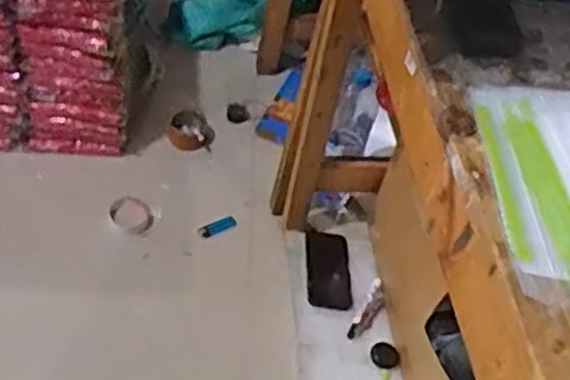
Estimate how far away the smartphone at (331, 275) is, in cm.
143.1
